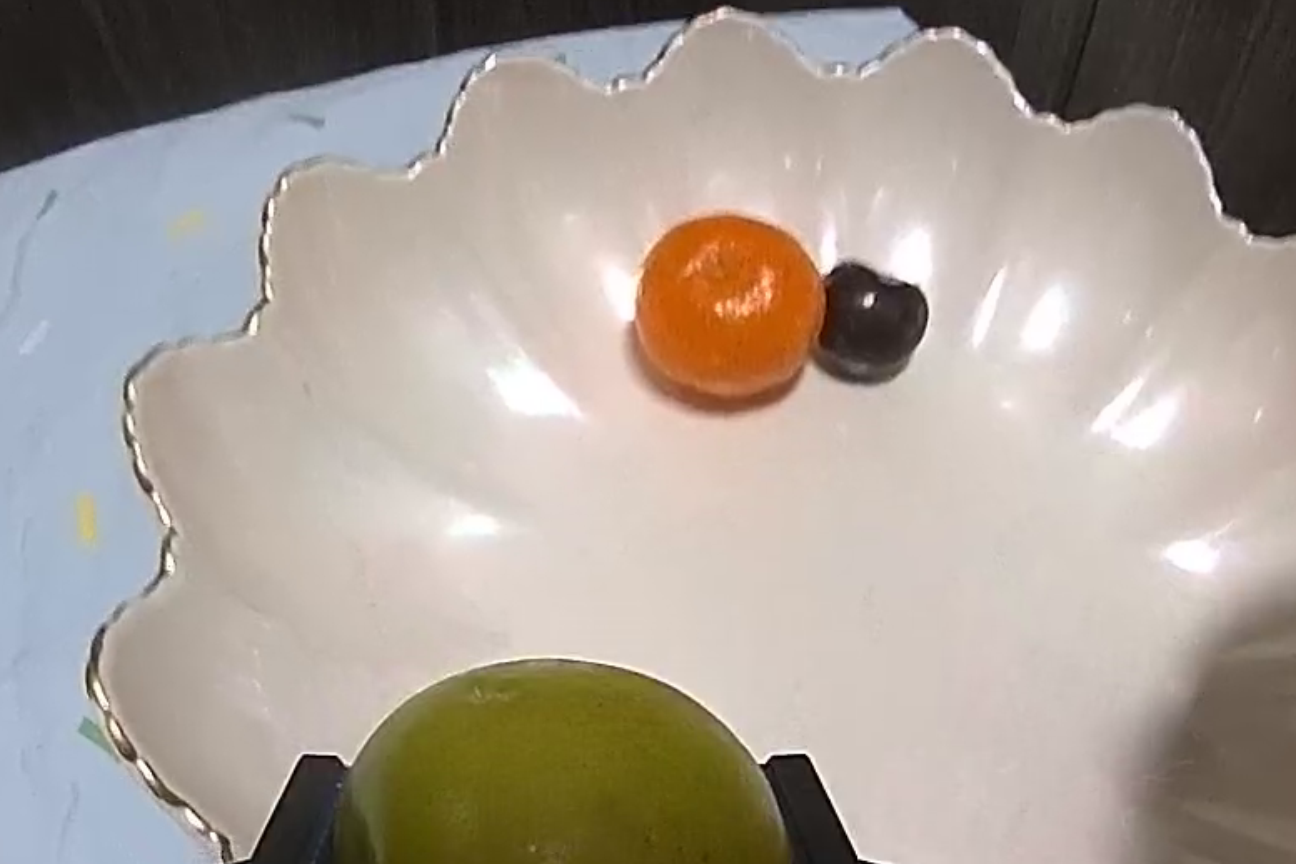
After rotating the picture half a turn, is the dark cherry located at <874, 321> on the right or left of the green fruit located at <559, 848>? left
To make 'the tangerine located at <726, 284> is ___ the camera than the green fruit located at <559, 848>' false, which would you put in the blank, closer to or farther from? closer to
If pixels are streamed from the bottom row upward, does the green fruit located at <559, 848> arrive after the tangerine located at <726, 284>? no
Does a push to the left in the image carry the dark cherry located at <874, 321> away from or toward the green fruit located at <559, 848>? toward
Dragging both straight at the camera, does the dark cherry located at <874, 321> reach it before the green fruit located at <559, 848>? no
Trimming the image from the bottom edge upward, which of the green fruit located at <559, 848> or the tangerine located at <726, 284> stays visible longer? the tangerine
